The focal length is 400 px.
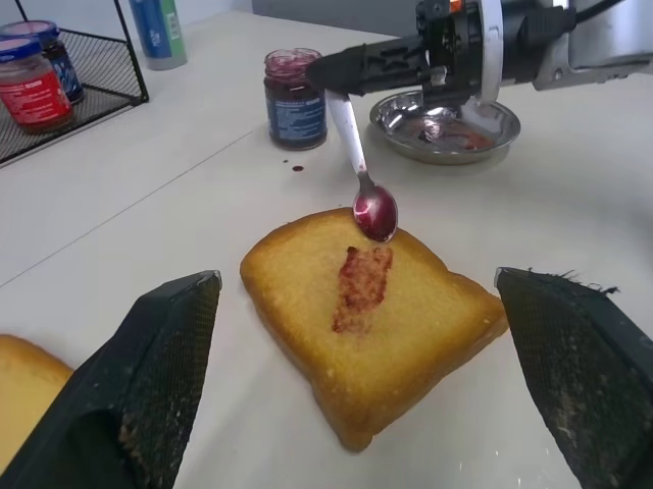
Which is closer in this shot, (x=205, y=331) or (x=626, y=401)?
(x=626, y=401)

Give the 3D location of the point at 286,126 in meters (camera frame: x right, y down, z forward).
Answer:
(-0.035, -0.113, 0.371)

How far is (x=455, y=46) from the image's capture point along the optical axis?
0.725 feet

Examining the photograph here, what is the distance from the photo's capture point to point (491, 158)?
0.373m

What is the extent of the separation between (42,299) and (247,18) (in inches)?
28.30

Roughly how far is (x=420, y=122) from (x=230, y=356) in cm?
31.4

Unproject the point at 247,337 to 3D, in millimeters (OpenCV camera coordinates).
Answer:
(-43, 50, 228)

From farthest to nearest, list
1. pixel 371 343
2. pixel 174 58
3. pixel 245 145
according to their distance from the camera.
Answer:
pixel 174 58 > pixel 245 145 > pixel 371 343

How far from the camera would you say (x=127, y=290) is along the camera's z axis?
0.253m

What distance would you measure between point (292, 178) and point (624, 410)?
0.311 metres

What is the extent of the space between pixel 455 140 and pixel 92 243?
32.7 centimetres

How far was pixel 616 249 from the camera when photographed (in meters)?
0.281

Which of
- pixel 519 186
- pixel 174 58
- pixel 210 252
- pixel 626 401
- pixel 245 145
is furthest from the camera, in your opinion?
pixel 174 58

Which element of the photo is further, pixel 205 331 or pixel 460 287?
pixel 460 287

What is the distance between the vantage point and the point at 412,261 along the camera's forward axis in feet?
0.804

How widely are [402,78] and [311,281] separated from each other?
0.131m

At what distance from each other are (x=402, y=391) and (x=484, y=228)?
16.2 centimetres

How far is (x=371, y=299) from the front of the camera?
0.225 metres

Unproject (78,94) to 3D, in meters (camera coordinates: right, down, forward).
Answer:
(-0.286, -0.182, 0.466)

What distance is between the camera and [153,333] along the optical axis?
2.61 inches

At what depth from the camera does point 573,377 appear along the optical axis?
0.239 ft

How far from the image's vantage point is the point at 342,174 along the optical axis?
0.355 meters
